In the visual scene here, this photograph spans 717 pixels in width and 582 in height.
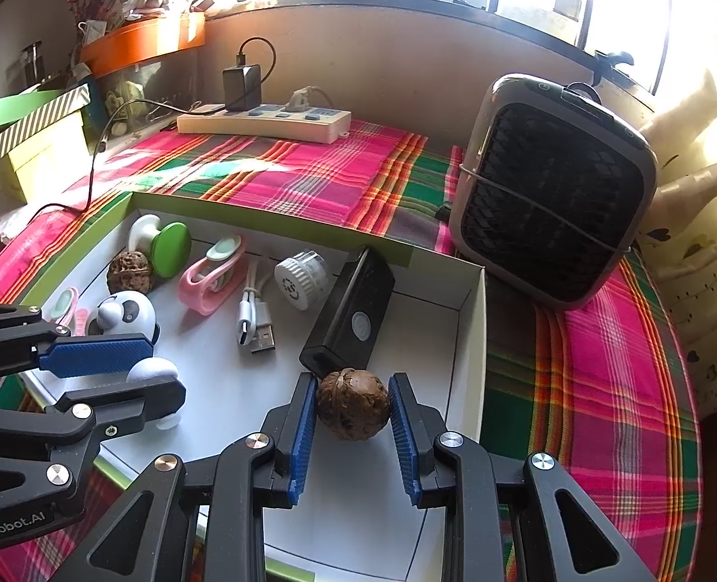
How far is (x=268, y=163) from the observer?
0.911 ft

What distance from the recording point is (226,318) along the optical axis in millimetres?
150

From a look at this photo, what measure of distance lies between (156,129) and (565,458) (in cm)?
64.8

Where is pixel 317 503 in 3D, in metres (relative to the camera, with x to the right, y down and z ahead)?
(-0.015, 0.082, 0.097)

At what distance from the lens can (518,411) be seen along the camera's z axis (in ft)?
0.434

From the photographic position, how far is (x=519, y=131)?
0.131 meters

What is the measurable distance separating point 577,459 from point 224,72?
51.5cm

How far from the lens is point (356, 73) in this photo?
39.9 centimetres

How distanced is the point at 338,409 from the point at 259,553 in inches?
2.36

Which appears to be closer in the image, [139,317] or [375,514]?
[375,514]

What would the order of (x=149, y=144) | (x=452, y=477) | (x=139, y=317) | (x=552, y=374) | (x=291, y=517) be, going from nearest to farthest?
(x=452, y=477) → (x=291, y=517) → (x=139, y=317) → (x=552, y=374) → (x=149, y=144)

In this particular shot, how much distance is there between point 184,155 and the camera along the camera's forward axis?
299 mm

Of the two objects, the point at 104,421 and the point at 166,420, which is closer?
the point at 104,421

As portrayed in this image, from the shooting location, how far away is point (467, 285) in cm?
15.4

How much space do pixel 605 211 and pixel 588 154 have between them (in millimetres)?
32

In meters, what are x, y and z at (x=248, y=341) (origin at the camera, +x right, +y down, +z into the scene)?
(-0.050, 0.023, 0.133)

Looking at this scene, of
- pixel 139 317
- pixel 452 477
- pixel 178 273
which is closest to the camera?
pixel 452 477

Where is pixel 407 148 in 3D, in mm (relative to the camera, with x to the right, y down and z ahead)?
(60, -175, 344)

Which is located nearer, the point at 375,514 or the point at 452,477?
the point at 452,477

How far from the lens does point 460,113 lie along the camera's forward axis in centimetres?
38.4

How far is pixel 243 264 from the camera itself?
0.172 m

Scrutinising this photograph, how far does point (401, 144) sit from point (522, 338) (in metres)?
0.286

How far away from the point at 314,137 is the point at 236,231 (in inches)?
8.16
